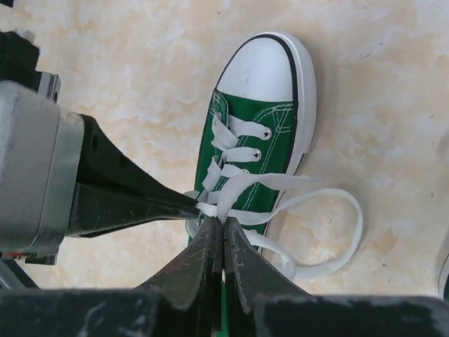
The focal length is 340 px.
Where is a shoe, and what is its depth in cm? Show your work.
Position in the image: (262, 106)
Opposite edges: (267, 249), (309, 57)
Size in pixels = √((309 - 267)² + (249 - 57)²) = 197 px
Actual size ≈ 15.0 cm
Depth = focal length · actual size / size in pixels = 340 · 15.0 / 197 = 25.9 cm
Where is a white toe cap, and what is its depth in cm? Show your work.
Position in the image: (255, 79)
Opposite edges: (254, 100), (263, 37)
Size in pixels = √((263 - 254)² + (100 - 37)²) = 64 px
Actual size ≈ 4.9 cm
Depth = focal length · actual size / size in pixels = 340 · 4.9 / 64 = 26.0 cm
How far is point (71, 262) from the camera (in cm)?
42.2
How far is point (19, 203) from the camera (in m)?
0.086
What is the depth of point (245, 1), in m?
0.307
